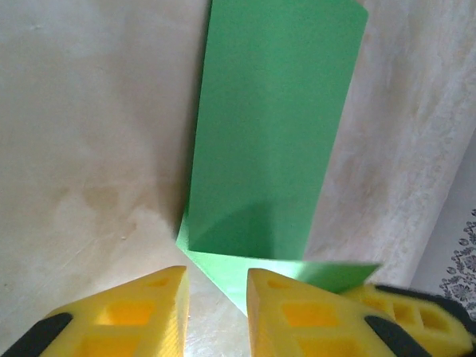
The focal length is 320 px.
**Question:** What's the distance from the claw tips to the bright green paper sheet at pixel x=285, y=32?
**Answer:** From the fingertips, the distance to the bright green paper sheet at pixel x=285, y=32 comes to 9 centimetres.

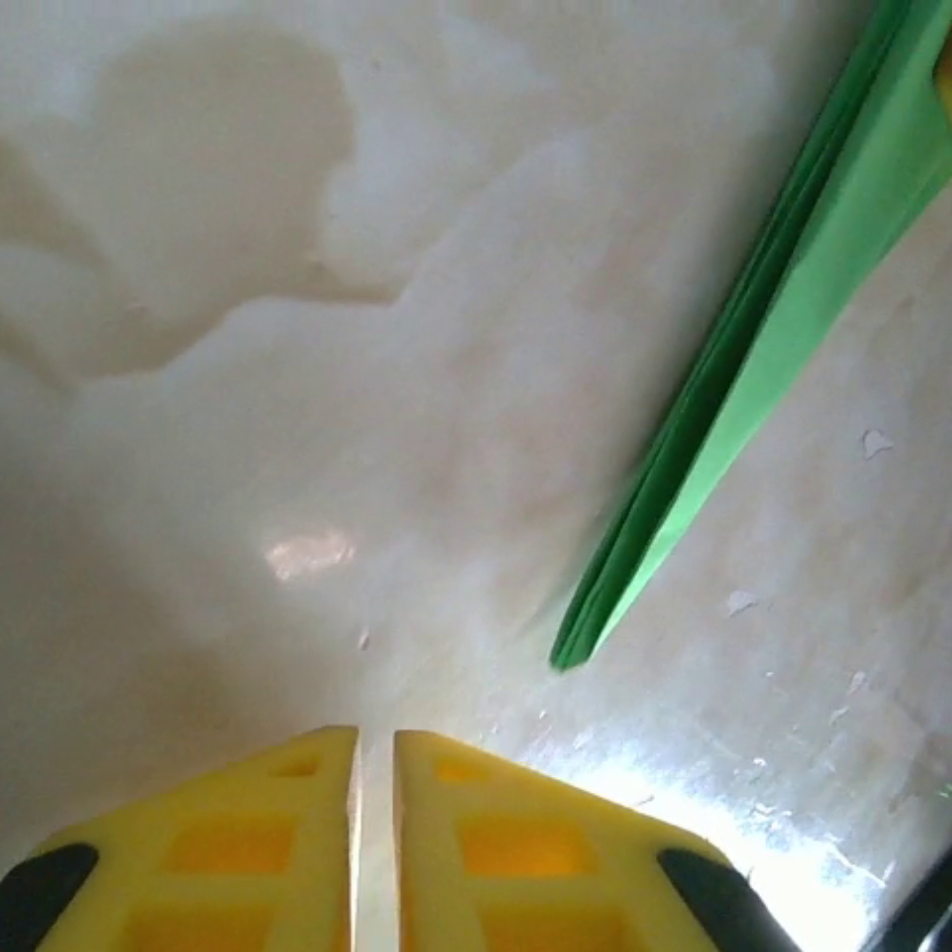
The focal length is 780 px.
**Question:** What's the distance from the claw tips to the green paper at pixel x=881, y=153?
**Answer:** From the fingertips, the distance to the green paper at pixel x=881, y=153 comes to 13 centimetres.

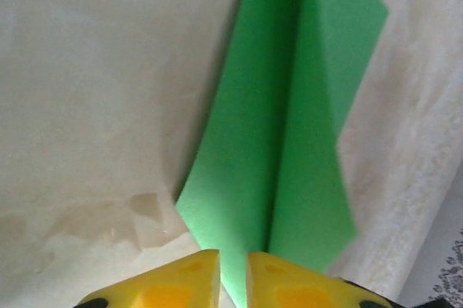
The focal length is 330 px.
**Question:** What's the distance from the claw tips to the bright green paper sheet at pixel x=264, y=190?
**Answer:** From the fingertips, the distance to the bright green paper sheet at pixel x=264, y=190 comes to 5 centimetres.

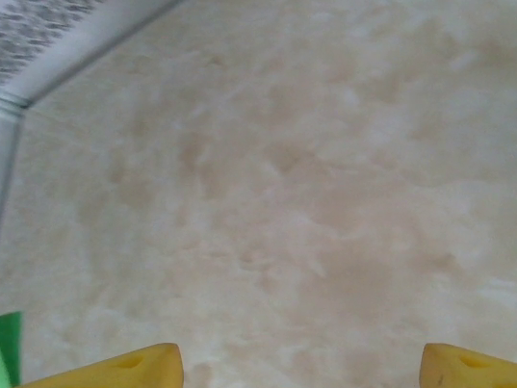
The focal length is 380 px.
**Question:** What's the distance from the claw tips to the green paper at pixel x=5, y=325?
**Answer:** From the fingertips, the distance to the green paper at pixel x=5, y=325 comes to 28 centimetres.

